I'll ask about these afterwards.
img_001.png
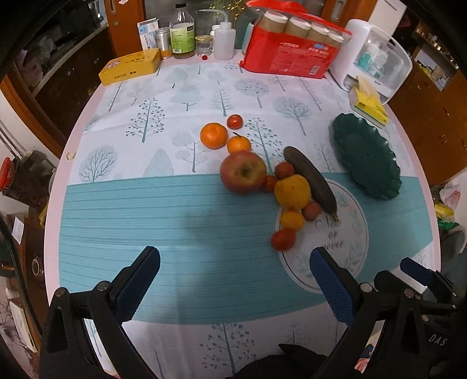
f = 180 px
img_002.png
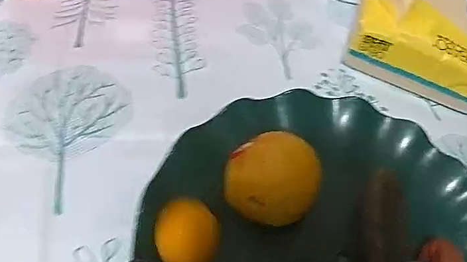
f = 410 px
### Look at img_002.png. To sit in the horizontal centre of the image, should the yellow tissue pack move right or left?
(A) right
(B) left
B

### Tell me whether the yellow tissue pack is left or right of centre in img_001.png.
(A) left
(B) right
A

